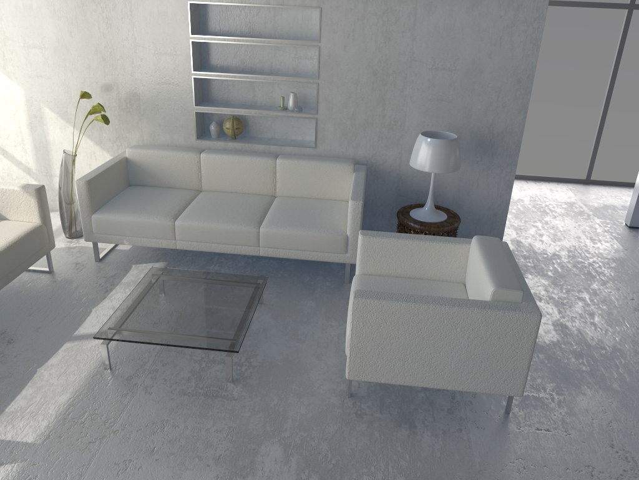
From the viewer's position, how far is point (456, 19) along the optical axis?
372 centimetres

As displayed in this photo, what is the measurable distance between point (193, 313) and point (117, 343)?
18.1 inches

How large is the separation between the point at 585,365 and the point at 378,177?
6.45 feet

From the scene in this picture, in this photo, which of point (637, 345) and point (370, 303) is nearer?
point (370, 303)

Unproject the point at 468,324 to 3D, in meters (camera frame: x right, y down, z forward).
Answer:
(0.64, 0.36, 2.36)

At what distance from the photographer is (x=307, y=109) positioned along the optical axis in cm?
424

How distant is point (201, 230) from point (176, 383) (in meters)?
1.19

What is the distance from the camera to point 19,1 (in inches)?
157

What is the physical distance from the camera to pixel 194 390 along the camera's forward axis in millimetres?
2684

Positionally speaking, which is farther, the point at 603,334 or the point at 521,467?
the point at 603,334

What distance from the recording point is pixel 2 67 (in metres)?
4.20

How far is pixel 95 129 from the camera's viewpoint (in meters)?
4.32

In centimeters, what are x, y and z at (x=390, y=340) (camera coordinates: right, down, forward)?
(31, 44, 244)

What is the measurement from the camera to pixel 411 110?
4002 mm

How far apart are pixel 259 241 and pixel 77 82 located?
1.95 metres

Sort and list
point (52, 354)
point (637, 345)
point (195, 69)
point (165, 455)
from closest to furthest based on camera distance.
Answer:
point (165, 455) < point (52, 354) < point (637, 345) < point (195, 69)

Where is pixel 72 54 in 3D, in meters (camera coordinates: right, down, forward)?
(-1.83, -1.37, 4.10)

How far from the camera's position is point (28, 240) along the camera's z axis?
3353mm

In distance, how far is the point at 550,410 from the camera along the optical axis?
104 inches

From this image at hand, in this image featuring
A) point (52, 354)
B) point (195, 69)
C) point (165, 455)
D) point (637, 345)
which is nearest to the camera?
point (165, 455)

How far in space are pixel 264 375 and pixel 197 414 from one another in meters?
0.41

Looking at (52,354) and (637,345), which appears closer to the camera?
(52,354)

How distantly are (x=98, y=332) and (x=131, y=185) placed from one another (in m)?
1.75
